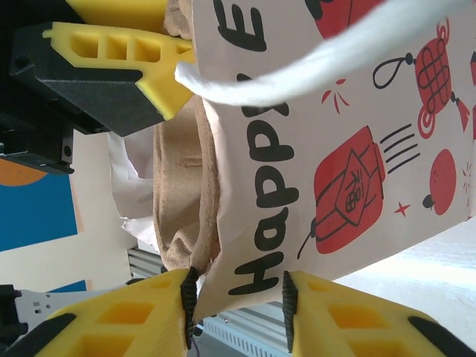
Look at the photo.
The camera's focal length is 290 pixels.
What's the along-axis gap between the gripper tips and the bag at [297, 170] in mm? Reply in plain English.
Around 17 mm to go.
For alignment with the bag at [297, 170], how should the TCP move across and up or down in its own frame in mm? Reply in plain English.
Approximately 18 mm right and 32 mm up.
